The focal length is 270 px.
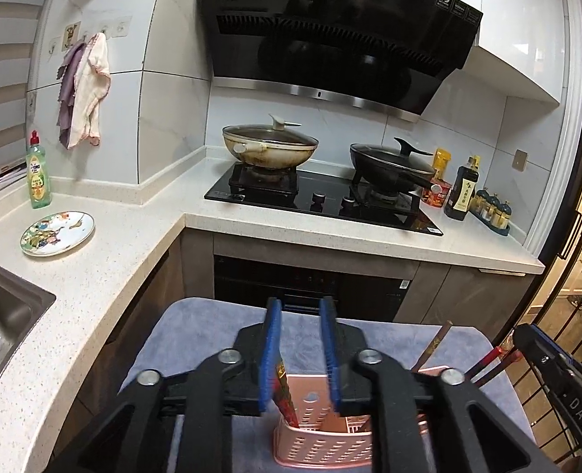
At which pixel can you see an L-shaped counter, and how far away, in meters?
(113,256), 0.451 meters

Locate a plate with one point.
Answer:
(57, 233)

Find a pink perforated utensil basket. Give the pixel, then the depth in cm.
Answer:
[325, 444], 20.0 cm

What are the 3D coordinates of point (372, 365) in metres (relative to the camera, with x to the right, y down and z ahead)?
(0.023, 0.036, 0.068)

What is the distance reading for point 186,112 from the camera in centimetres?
85.0

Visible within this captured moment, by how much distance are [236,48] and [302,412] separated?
108.2cm

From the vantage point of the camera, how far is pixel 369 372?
6.6cm

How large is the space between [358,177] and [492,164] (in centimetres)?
82.2

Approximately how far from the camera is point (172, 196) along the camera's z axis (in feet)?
2.396

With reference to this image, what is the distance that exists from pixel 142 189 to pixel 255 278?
15.92 inches

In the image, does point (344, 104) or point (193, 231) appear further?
point (344, 104)

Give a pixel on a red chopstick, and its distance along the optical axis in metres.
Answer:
[283,393], 0.163 metres

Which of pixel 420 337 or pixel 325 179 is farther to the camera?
pixel 325 179

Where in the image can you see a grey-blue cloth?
(210, 336)

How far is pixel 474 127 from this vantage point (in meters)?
1.056

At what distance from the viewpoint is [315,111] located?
1.070 meters

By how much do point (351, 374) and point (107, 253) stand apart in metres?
0.541

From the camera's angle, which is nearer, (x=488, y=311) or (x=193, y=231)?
(x=193, y=231)

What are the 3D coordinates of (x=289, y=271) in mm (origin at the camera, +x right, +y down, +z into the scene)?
(-3, 98, 754)

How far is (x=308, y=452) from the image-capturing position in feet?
0.716

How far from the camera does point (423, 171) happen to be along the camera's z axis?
0.777m

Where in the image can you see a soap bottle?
[38,172]

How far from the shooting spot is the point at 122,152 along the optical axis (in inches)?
23.24
